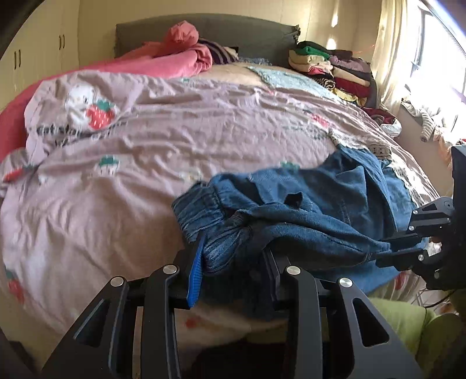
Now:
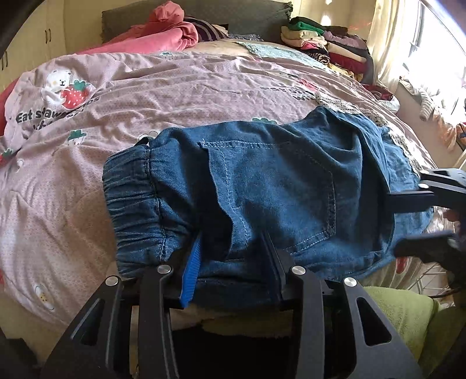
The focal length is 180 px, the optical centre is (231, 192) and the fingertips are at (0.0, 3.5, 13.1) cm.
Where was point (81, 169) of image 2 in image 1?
[128, 203]
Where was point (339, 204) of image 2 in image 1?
[352, 238]
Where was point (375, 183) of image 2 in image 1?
[381, 215]
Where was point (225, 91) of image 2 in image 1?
[252, 131]
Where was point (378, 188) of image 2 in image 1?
[383, 219]
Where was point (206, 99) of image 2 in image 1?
[236, 138]
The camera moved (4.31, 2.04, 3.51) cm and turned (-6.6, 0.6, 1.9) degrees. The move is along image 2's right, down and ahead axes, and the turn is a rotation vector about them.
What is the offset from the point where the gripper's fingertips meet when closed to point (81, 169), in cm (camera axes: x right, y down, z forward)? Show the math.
Same point in image 1: (128, 203)
Lens distortion: too large to triangulate
Estimated depth ~ 13.9 cm
Right of the camera ~ -15.9 cm
Down from the camera ~ -2.4 cm
Offset = (right, down, depth) - fingertips = (-15.9, -2.4, 13.9) - (0.0, 3.5, 13.1) = (-15.9, -5.9, 0.8) cm
Would the fingertips close on that exact spot? no
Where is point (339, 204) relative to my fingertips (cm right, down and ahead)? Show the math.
Same point in image 1: (352, 238)
Lens distortion: too large to triangulate
Estimated depth ~ 13.9 cm
Right of the camera ~ 9.6 cm
Down from the camera ~ 1.1 cm
Offset = (right, down, depth) - fingertips = (9.6, 1.1, 13.9) - (0.0, 3.5, 13.1) = (9.6, -2.4, 0.8) cm
Would the fingertips close on that exact spot? no
